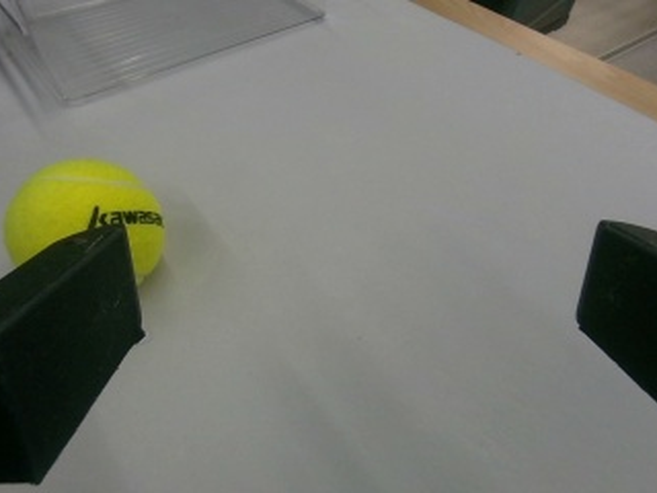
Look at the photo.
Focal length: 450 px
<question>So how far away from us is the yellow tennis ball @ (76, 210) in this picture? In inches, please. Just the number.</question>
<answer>7.1</answer>
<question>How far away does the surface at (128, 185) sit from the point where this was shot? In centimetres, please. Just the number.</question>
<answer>19.9</answer>
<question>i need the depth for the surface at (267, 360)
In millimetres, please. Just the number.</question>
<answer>207</answer>
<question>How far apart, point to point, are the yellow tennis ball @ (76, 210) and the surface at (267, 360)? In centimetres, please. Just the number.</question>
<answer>10.4</answer>
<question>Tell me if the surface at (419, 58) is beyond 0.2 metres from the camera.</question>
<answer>yep</answer>
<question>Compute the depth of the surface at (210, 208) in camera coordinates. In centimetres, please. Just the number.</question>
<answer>26.6</answer>
